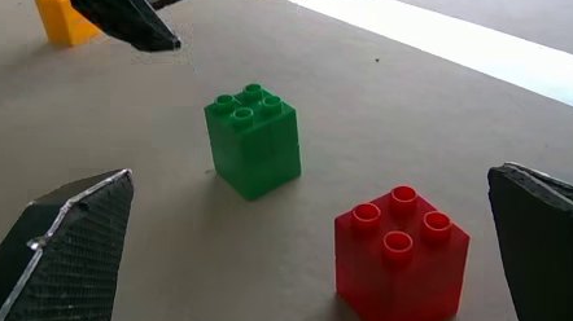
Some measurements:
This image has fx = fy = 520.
Q: Which way should the red cube located at column 401, row 250 slide to reach the farther side edge of the photo, left or right?
A: left
Q: Suppose a robot labels objects in order along a horizontal pass, and the red cube located at column 401, row 250 gets an earlier label than the green cube located at column 252, row 126. Did it start at the right or left?
A: right
Q: To stretch a string straight from the camera to one object, which needs the shorter string, the red cube located at column 401, row 250 or the green cube located at column 252, row 126?
A: the red cube
Q: Suppose the image is rotated 180 degrees. Which of the green cube located at column 252, row 126 or the red cube located at column 401, row 250 would end up nearer the top edge?
A: the red cube
